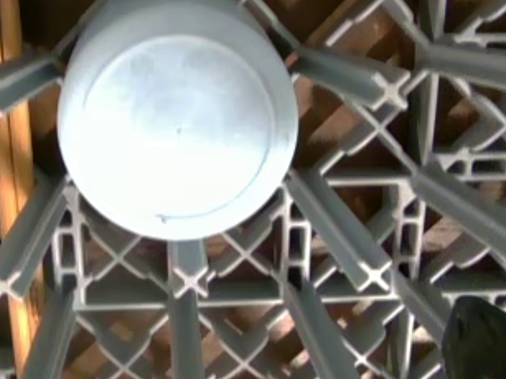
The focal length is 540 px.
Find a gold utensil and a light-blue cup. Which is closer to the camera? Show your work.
Gold utensil: pixel (7, 15), depth ≈ 20.1 cm
Light-blue cup: pixel (178, 106), depth ≈ 12.4 cm
Comparison: 12.4 < 20.1
Answer: light-blue cup
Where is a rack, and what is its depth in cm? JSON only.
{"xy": [477, 78], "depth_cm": 19.6}
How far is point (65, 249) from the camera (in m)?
0.23
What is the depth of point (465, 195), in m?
0.20
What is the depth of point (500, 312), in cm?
8.3
